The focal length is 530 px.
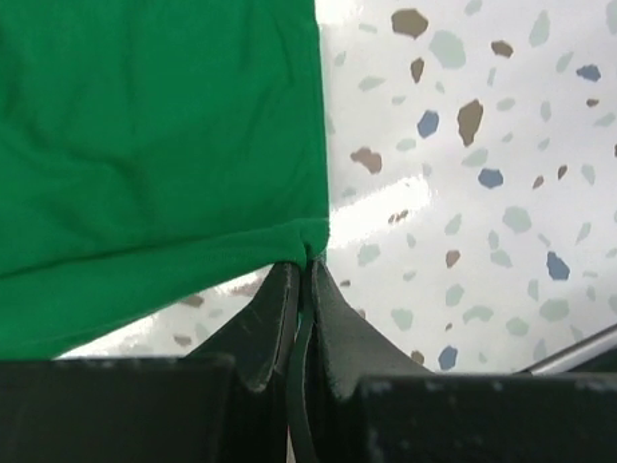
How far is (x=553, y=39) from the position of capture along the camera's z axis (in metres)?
0.30

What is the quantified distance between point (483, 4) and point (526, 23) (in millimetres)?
29

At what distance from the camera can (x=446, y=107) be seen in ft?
1.00

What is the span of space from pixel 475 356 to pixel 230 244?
170 mm

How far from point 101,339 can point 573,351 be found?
0.964 ft

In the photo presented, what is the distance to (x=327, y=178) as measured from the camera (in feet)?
0.98

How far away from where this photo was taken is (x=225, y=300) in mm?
306

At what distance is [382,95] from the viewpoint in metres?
0.30

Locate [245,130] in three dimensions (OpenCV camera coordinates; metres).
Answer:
(-0.035, -0.056, 0.289)

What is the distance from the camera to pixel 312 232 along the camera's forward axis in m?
0.30

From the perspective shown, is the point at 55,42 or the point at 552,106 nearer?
the point at 55,42

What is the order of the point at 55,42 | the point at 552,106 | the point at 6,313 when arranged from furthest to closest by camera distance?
the point at 552,106, the point at 6,313, the point at 55,42

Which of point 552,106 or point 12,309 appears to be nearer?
point 12,309

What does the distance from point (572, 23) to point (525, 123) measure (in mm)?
65

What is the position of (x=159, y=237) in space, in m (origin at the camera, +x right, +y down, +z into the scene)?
(-0.083, 0.003, 0.295)

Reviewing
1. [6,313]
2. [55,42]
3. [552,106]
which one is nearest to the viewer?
[55,42]

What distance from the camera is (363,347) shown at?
85 millimetres

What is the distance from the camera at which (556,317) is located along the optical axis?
338 mm

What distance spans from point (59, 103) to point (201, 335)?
149 mm

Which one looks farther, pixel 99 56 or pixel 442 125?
pixel 442 125

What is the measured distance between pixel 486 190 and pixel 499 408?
30.1 cm

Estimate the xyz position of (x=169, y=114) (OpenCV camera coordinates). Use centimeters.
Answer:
(-7.5, -6.4, 28.2)

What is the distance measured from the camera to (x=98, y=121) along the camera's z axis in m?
0.28
